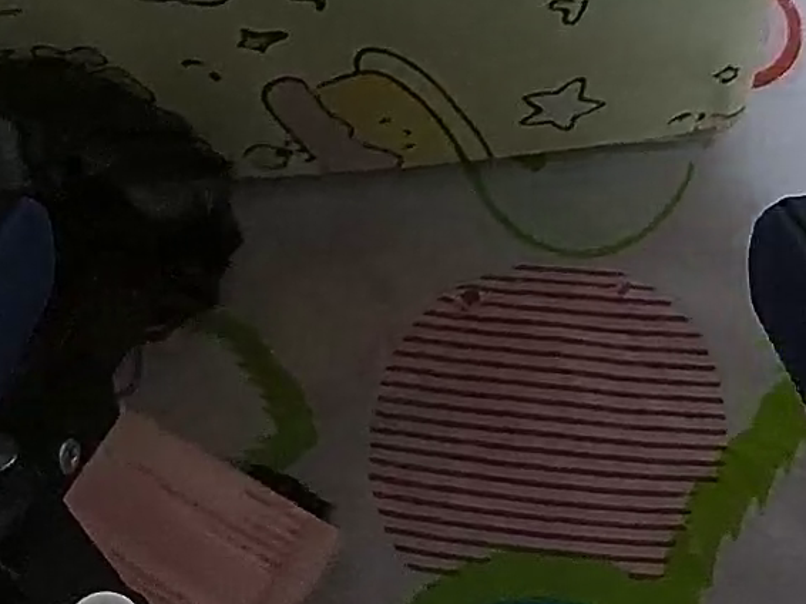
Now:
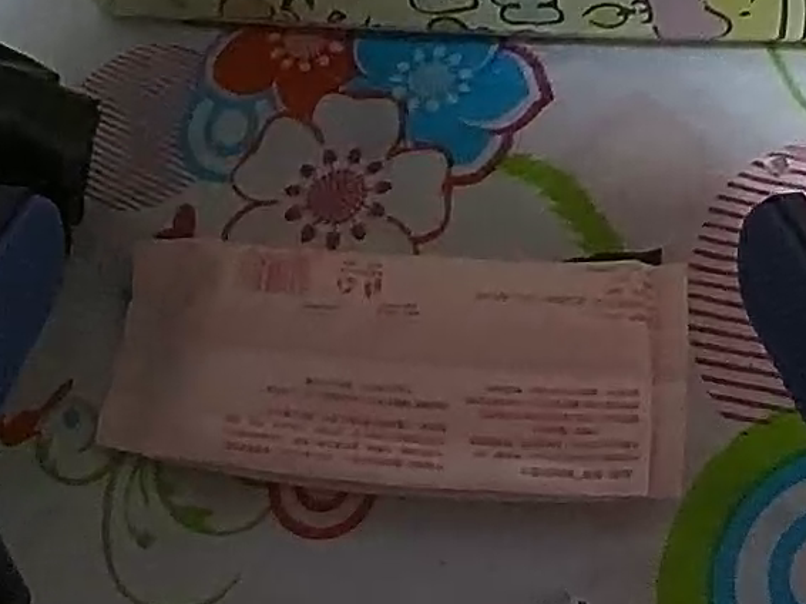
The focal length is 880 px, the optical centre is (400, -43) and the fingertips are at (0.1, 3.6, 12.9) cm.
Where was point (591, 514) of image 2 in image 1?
out of view
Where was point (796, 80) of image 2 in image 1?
[496, 199]
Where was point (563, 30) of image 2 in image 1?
[236, 173]
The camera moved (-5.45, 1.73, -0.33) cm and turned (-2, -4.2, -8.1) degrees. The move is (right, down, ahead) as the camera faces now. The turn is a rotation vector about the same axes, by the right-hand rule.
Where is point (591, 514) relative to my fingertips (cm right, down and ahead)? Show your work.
Same point in image 1: out of view, so can't triangulate
Depth ≈ 11.0 cm
Right of the camera ≈ 2.9 cm
Down from the camera ≈ 8.3 cm
Offset = (right, down, depth) - fingertips = (2.9, 8.3, 11.0) - (0.1, 3.6, 12.9) = (2.8, 4.7, -1.9) cm
Would the fingertips close on that exact spot? no
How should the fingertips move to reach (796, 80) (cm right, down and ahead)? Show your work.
Same point in image 1: (496, 199)
Lens distortion: too large to triangulate
Depth ≈ 15.9 cm
Right of the camera ≈ 7.8 cm
Down from the camera ≈ 2.4 cm
Offset = (right, down, depth) - fingertips = (7.8, 2.4, 15.9) - (0.1, 3.6, 12.9) = (7.7, -1.2, 3.0) cm
Would the fingertips close on that exact spot? no
